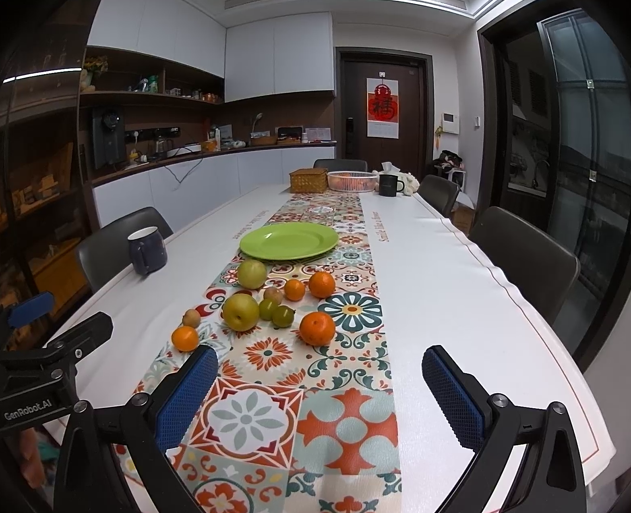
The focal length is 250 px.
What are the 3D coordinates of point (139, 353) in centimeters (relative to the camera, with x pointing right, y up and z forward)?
(-24.1, -12.6, 25.5)

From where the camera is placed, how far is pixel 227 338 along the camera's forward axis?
0.294 m

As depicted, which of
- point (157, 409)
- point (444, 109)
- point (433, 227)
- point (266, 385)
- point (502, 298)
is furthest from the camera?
point (444, 109)

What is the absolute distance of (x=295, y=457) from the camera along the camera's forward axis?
0.514 feet

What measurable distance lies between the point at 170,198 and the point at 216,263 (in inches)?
42.00

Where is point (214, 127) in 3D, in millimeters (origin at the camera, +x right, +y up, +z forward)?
(-1072, 1384, 2235)

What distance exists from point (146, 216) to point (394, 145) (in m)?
2.389

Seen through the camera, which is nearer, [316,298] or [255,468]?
[255,468]

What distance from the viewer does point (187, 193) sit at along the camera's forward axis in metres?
1.421

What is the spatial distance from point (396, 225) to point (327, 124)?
6.225ft

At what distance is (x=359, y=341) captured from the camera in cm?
28.6

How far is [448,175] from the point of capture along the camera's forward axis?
193.9 cm

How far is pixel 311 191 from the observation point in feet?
3.686

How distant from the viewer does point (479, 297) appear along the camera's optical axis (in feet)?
1.166

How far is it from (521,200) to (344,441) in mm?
2402

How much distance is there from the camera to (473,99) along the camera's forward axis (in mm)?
1548

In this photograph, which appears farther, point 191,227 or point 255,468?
point 191,227

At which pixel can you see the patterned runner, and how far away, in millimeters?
[276, 418], 194 millimeters
